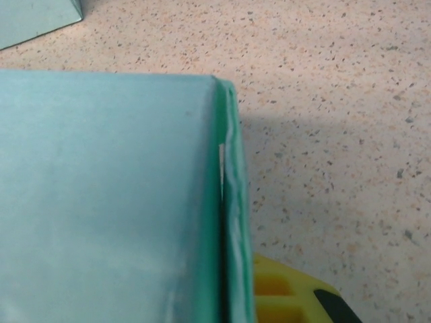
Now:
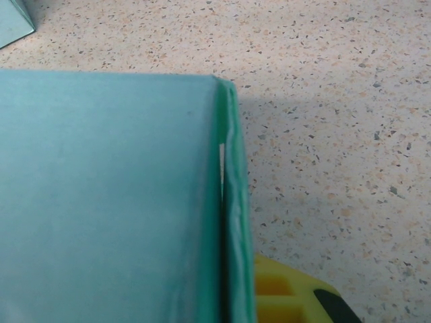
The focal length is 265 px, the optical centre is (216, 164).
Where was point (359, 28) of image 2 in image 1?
[401, 59]
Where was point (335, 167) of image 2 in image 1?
[349, 199]
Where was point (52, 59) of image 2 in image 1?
[92, 48]
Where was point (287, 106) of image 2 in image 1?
[310, 128]
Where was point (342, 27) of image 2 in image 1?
[382, 56]
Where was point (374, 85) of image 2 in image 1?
[406, 120]
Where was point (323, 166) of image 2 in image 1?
[336, 196]
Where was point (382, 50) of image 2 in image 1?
[421, 85]
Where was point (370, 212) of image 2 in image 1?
[378, 253]
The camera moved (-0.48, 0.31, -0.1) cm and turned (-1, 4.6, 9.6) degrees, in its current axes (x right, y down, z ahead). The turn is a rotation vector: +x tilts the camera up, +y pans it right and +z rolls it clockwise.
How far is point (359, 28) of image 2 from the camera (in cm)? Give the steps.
Match in image 1: (401, 59)
Lens distortion: small
Corrected for the turn = (401, 59) rotated by (1, -4.6, -9.6) degrees = (353, 32)
Shift in x = 353 - 359 = -6 px, too small to triangulate
Depth ≈ 18.1 cm
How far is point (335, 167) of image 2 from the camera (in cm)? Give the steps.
Match in image 1: (349, 199)
Lens distortion: small
Corrected for the turn = (349, 199) rotated by (1, -4.6, -9.6) degrees = (327, 173)
Shift in x = 327 - 335 = -8 px, too small to triangulate
Depth ≈ 14.0 cm
